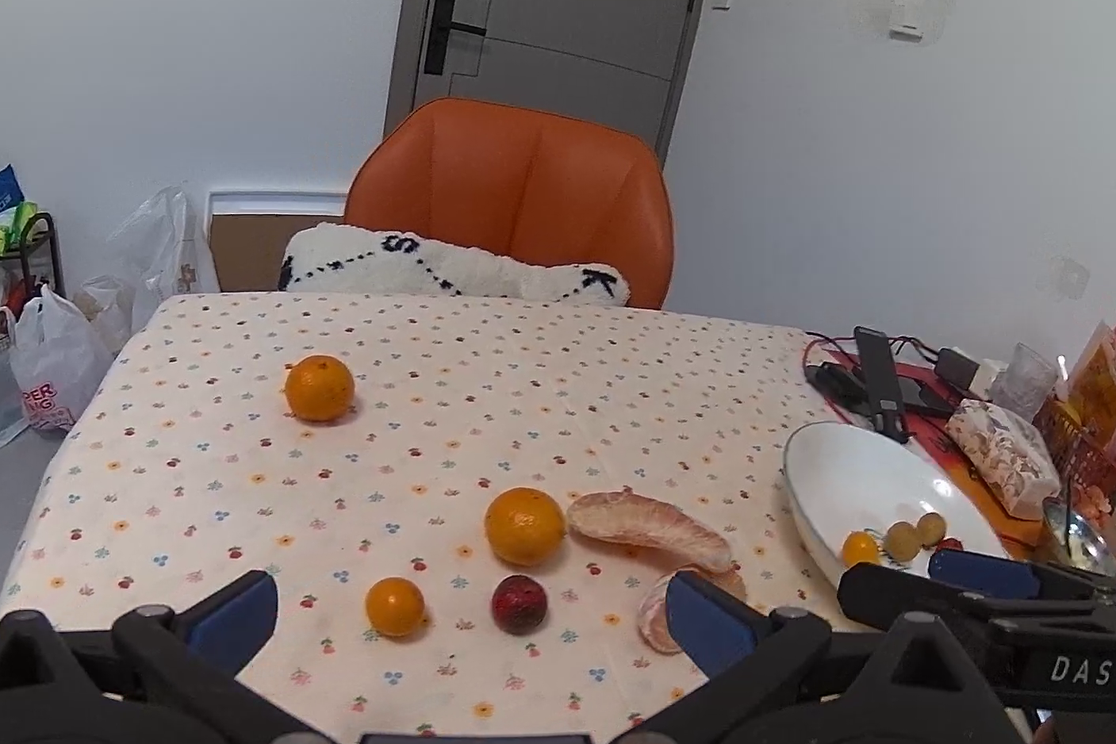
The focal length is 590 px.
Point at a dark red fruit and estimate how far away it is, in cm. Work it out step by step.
Pixel: (519, 604)
Edge pixels: (490, 605), (548, 605)
Apparent size = 548 − 490 = 58 px
Physical size ≈ 2.5 cm
Distance from the camera = focal length × physical size ÷ apparent size = 590 × 2.5 ÷ 58 = 25.4 cm
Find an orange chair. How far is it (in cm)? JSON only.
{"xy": [522, 192], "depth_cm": 83.4}
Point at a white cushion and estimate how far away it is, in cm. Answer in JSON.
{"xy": [450, 267], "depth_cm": 76.6}
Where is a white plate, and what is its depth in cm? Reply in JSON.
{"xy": [831, 462], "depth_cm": 37.4}
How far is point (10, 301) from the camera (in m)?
1.25
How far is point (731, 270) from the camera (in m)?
1.43
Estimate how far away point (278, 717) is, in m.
0.07
